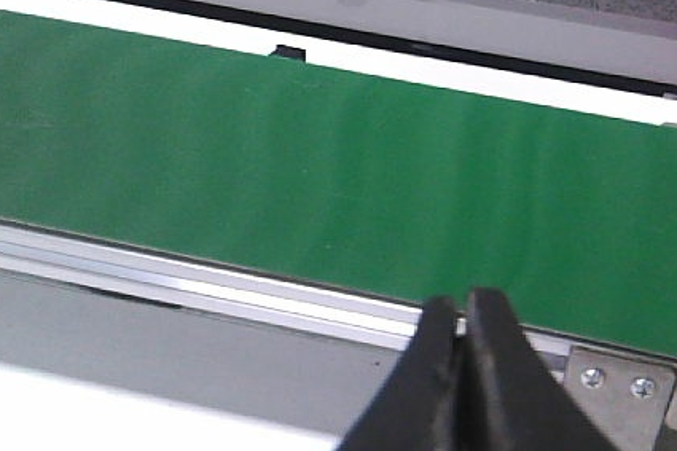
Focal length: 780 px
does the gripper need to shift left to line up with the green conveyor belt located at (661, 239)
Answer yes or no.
No
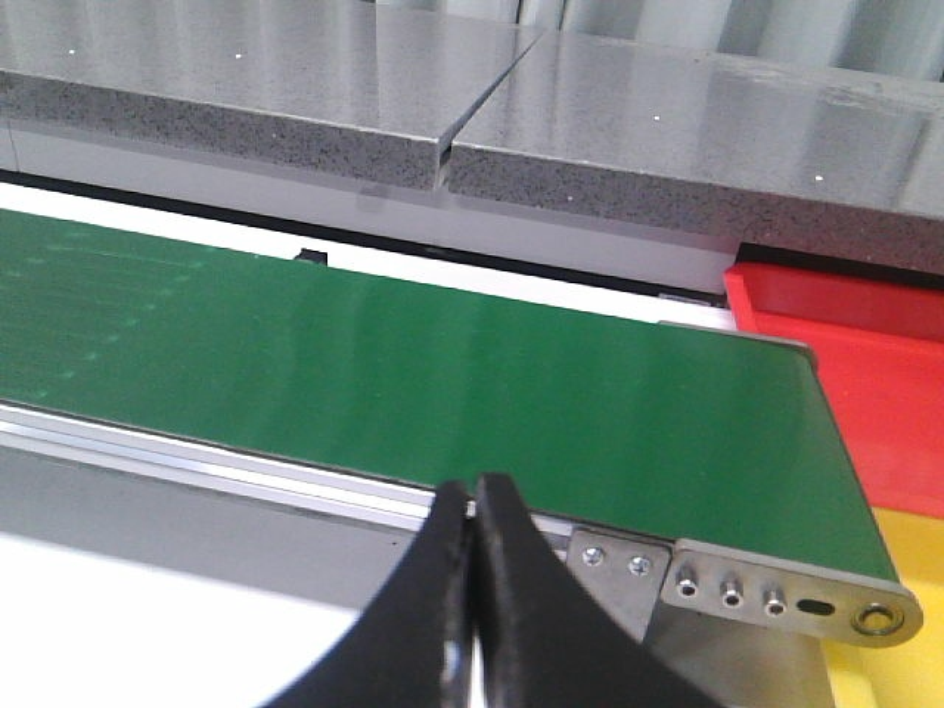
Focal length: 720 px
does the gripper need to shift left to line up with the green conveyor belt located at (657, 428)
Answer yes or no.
No
